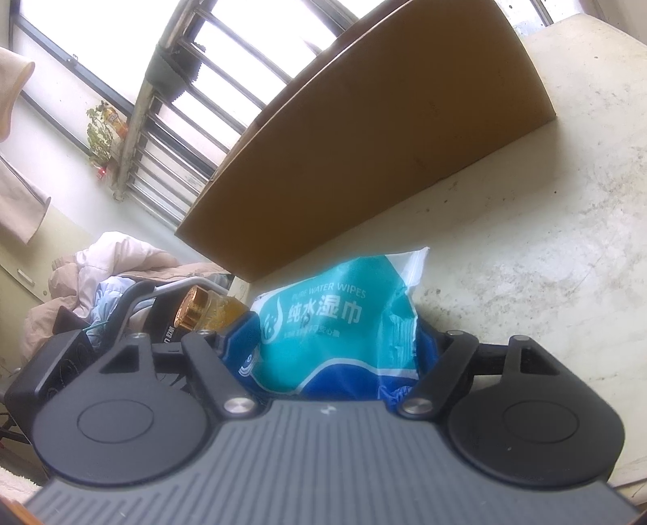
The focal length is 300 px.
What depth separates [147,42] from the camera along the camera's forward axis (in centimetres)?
80.3

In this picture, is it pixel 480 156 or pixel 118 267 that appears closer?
pixel 480 156

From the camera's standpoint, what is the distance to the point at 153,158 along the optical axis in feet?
3.883

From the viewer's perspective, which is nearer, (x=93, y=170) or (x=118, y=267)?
(x=118, y=267)

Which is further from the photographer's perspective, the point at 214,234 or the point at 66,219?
the point at 66,219

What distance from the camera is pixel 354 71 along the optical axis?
7.01 inches

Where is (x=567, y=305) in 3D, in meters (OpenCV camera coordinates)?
(0.115, 0.027, 0.110)

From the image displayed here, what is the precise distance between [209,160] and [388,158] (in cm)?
106.2

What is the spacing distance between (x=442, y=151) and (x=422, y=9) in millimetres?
110

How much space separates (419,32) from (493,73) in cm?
5.7

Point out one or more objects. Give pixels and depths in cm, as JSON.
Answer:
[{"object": "box", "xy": [384, 141], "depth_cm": 21.7}, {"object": "pack", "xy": [339, 323], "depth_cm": 11.1}, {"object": "white table", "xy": [545, 263], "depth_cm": 13.1}]

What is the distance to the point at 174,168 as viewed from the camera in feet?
3.984

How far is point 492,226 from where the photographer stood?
0.567 feet

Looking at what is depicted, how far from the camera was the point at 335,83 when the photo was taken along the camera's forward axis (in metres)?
0.187

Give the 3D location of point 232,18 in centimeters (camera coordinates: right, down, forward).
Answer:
(-26.4, -64.8, 63.9)

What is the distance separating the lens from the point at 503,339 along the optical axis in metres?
0.129

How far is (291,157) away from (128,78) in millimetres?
1298

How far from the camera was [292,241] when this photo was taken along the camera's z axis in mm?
325
